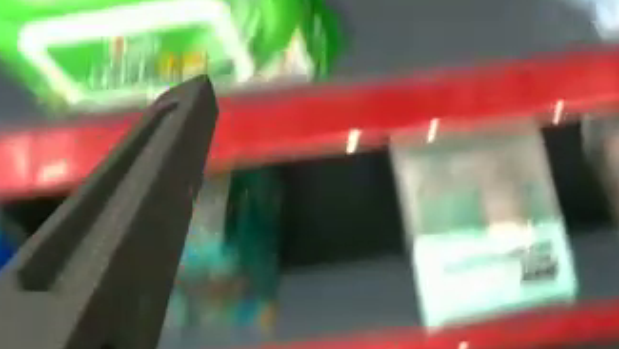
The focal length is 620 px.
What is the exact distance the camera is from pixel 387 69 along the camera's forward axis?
39.5cm

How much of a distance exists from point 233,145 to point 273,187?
360 mm

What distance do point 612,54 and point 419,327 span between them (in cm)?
40.3

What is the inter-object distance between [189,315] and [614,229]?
0.498 meters

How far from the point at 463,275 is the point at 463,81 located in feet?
1.109

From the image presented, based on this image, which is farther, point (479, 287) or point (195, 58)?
point (479, 287)

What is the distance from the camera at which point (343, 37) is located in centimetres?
42.0

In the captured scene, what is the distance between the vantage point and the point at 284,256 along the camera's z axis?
779 mm

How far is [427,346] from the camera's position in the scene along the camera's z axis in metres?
0.685

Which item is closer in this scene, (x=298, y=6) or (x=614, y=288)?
(x=298, y=6)

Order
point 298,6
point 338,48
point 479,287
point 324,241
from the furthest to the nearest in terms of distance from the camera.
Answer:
point 324,241 → point 479,287 → point 338,48 → point 298,6

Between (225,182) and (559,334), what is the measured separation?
404 millimetres

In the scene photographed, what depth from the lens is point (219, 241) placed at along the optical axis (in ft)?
1.956

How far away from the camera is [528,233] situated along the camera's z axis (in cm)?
66.9

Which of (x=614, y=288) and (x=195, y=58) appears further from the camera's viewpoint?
(x=614, y=288)

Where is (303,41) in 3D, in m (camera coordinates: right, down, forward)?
(-0.003, -0.080, 0.375)

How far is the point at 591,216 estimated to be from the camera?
0.735 m

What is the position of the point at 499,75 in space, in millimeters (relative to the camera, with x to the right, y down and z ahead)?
(121, -63, 384)

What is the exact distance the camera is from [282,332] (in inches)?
28.07

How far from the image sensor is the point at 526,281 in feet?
2.182

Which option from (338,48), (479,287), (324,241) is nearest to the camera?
(338,48)

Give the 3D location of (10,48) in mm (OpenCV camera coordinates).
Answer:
(-161, -69, 367)

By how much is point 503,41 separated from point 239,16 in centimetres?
17.0
